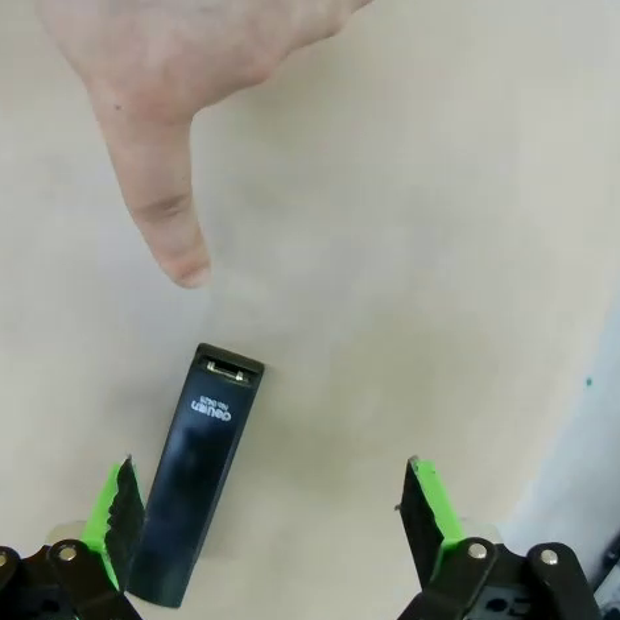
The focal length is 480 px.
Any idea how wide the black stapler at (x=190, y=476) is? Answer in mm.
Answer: To fit around the black stapler at (x=190, y=476), the fingers should spread 27 mm.
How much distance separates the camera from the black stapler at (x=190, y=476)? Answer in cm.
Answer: Looking through the camera, the black stapler at (x=190, y=476) is about 18.8 cm away.
